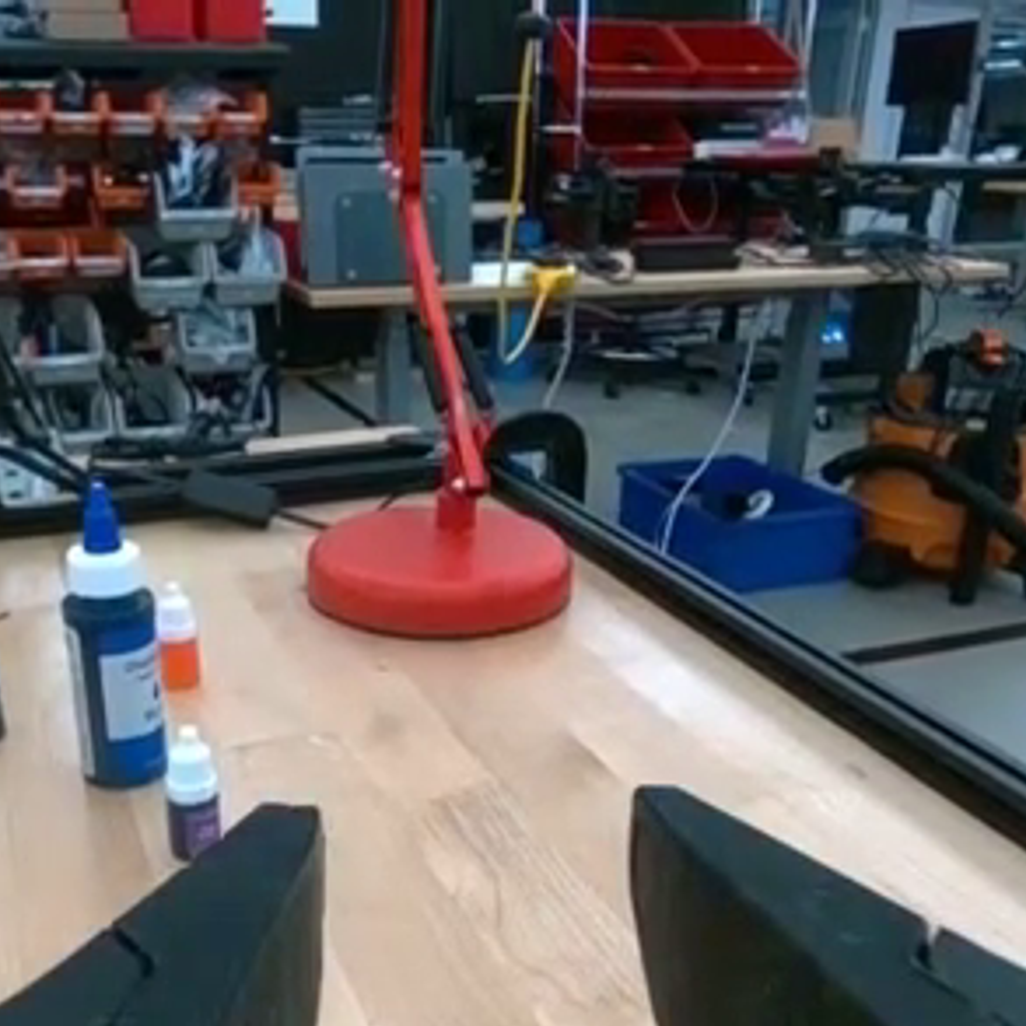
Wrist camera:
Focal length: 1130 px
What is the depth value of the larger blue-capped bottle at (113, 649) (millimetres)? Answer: It's roughly 431 millimetres from the lens.
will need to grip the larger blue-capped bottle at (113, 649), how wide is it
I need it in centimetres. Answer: That'd be about 3.3 centimetres.
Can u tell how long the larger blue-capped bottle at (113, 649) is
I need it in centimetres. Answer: About 12.3 centimetres.
